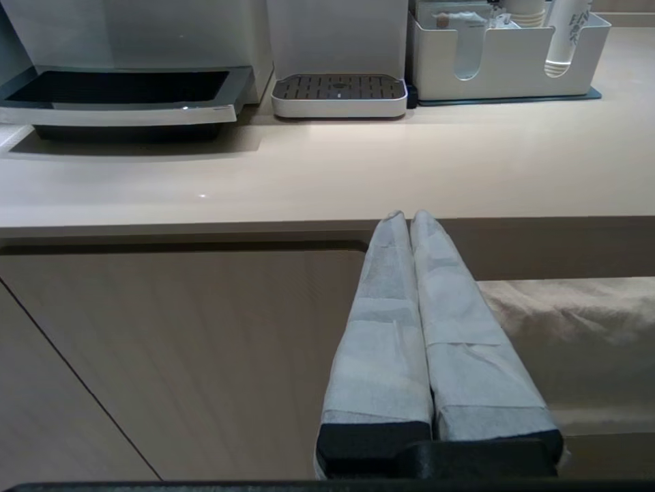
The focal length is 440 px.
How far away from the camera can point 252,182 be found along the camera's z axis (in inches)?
20.11

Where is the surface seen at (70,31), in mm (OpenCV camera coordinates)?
(-321, -269, 594)

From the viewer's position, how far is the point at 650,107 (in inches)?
24.75

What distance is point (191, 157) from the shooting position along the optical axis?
0.559 m

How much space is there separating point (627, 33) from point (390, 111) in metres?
0.675

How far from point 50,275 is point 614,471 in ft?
3.527

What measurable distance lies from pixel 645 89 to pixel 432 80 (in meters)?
0.368

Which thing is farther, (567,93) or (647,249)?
(567,93)

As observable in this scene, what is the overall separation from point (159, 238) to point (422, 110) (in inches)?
15.61

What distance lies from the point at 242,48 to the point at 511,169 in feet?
1.252

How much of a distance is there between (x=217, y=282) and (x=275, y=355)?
0.493 ft

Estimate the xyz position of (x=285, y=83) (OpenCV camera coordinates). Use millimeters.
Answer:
(-59, -234, 651)

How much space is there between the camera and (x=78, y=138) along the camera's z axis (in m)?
0.590

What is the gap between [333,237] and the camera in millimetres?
470

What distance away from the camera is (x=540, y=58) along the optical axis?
0.613 m

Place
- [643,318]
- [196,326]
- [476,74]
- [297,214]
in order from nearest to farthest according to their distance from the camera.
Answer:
[297,214] → [196,326] → [476,74] → [643,318]

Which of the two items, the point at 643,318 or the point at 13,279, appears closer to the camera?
the point at 13,279

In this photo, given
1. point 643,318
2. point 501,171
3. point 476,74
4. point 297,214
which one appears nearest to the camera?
point 297,214

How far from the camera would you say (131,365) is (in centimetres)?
62.5

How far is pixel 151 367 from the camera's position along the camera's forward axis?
0.629m

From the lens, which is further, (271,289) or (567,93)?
(567,93)

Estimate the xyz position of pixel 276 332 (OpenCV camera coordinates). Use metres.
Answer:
(-0.063, 0.109, 0.567)

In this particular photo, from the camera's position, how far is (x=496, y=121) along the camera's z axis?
1.983ft
